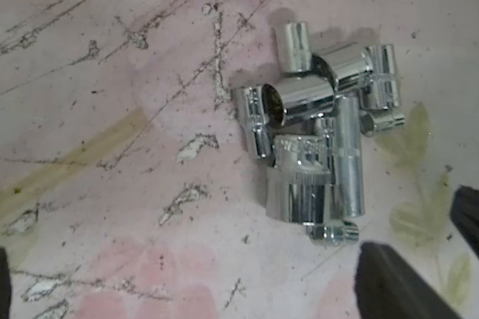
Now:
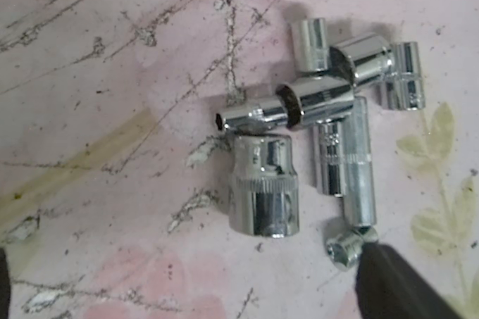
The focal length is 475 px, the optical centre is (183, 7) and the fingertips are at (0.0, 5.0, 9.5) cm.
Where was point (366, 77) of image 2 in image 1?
[346, 78]
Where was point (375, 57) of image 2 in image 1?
[354, 59]
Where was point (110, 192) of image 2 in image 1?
[105, 187]
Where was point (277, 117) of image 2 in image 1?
[263, 116]
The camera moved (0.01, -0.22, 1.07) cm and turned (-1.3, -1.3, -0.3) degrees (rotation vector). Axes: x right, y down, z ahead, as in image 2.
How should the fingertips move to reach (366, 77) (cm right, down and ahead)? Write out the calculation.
In image 1: (346, 78)
Lens distortion: small
Without the rotation = (346, 78) rotated by (1.3, 1.3, 0.3) degrees = (357, 68)
Parallax in x = 357 - 366 = -9 px, too small to triangulate
Depth by eye ≈ 17.8 cm
Right of the camera = (x - centre x) × depth / focal length = (366 - 183) × 17.8 / 475 = 6.9 cm
Down from the camera = (y - centre y) × depth / focal length = (77 - 7) × 17.8 / 475 = 2.6 cm
From the fingertips = (right, down, depth) - fingertips = (6.9, 2.6, 17.8) - (0.0, 5.0, 9.5) = (6.9, -2.4, 8.3) cm
Between the fingers? no
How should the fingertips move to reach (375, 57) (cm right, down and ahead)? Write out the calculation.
In image 1: (354, 59)
Lens distortion: small
Without the rotation = (354, 59) rotated by (1.3, 1.3, 0.3) degrees = (366, 49)
Parallax in x = 366 - 375 = -9 px, too small to triangulate
Depth by eye ≈ 18.2 cm
Right of the camera = (x - centre x) × depth / focal length = (375 - 183) × 18.2 / 475 = 7.4 cm
Down from the camera = (y - centre y) × depth / focal length = (57 - 7) × 18.2 / 475 = 1.9 cm
From the fingertips = (right, down, depth) - fingertips = (7.4, 1.9, 18.2) - (0.0, 5.0, 9.5) = (7.4, -3.1, 8.7) cm
Between the fingers? no
